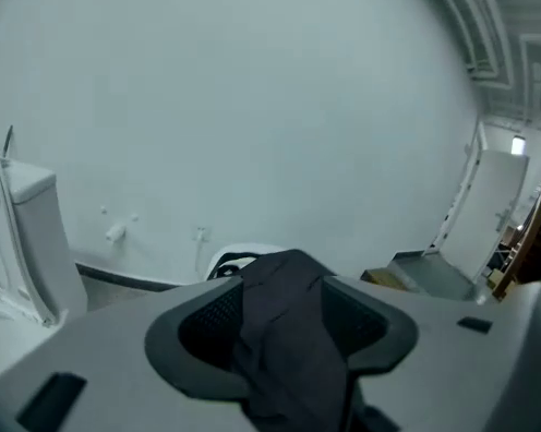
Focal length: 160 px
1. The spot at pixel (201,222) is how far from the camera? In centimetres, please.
63.1 cm
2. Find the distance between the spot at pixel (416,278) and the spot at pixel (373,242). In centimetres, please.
70.8 cm
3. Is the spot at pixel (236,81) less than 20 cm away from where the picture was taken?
No
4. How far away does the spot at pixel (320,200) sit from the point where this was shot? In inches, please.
28.0 in
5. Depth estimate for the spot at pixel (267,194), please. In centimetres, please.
63.8 cm
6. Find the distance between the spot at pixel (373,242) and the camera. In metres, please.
1.004 m
